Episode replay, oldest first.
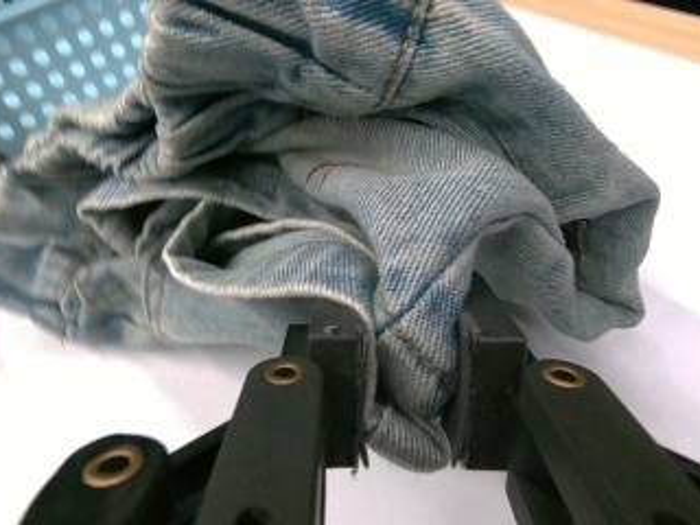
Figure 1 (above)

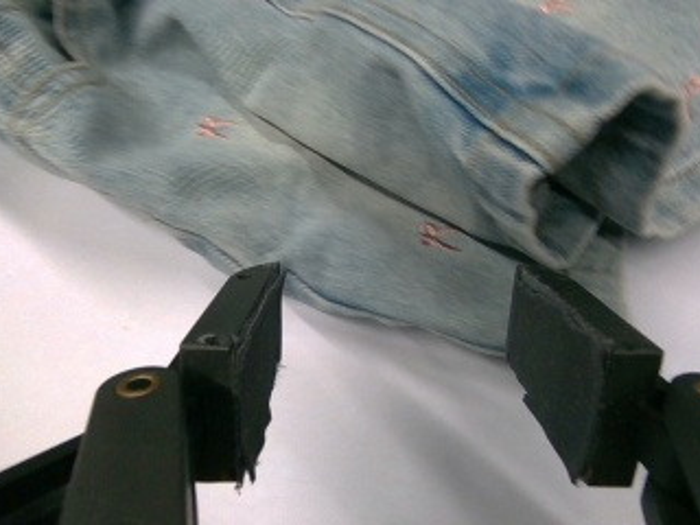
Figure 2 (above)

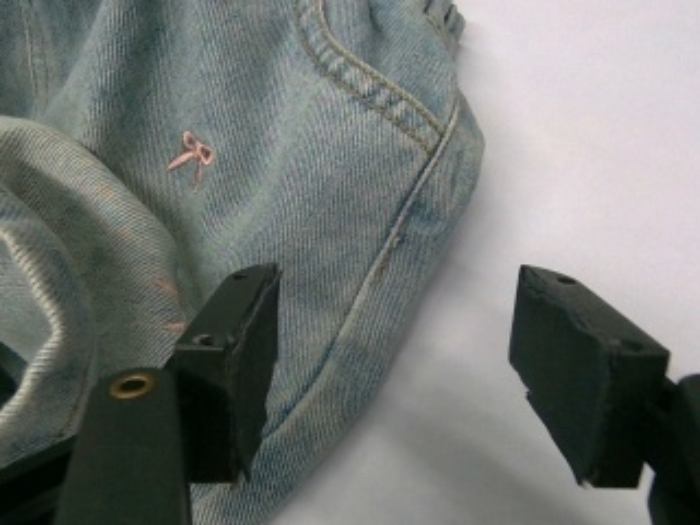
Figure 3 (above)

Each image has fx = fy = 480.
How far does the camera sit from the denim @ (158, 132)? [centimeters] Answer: 16.1 cm from the camera.
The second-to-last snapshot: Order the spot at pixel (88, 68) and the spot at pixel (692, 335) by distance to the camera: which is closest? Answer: The spot at pixel (692, 335) is the nearer one.
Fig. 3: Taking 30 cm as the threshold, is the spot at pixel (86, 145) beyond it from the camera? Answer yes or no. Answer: no
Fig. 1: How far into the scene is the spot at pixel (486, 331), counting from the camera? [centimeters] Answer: Maybe 7.8 cm.
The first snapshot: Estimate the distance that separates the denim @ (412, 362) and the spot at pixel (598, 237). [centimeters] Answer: About 8.1 cm, straight-line.
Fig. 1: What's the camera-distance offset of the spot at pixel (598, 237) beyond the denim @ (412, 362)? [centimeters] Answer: It's 4.8 cm farther away.
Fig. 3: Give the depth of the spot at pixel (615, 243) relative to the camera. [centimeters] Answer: Estimated at 15.4 cm.
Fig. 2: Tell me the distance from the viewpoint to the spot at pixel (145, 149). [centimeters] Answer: 18.6 cm or so.
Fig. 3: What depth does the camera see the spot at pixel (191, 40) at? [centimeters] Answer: Depth: 15.5 cm.
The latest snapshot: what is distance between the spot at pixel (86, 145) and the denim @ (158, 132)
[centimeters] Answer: I'd say 2.4 cm.
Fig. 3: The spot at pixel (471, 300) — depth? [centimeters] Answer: The depth is 14.8 cm.
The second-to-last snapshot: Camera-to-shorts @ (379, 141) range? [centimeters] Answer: 16.7 cm or so.
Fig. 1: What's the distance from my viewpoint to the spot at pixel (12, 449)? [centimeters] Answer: It's roughly 19.5 cm from the lens.
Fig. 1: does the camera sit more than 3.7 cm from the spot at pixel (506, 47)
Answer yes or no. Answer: yes
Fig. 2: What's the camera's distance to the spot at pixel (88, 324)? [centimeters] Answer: That's 17.6 cm.
